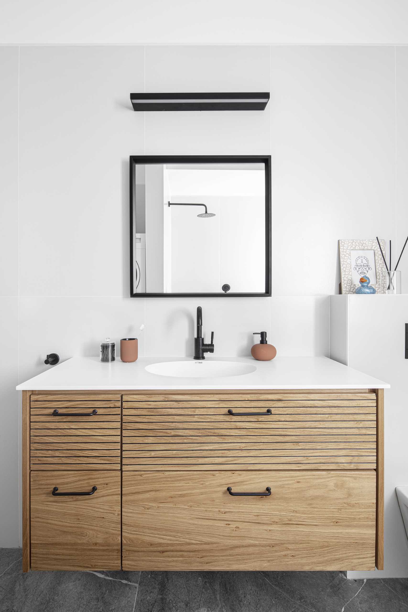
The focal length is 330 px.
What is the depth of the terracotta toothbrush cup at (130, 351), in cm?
157.0
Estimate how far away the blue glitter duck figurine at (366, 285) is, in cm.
161.1
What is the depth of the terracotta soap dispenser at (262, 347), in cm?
160.7
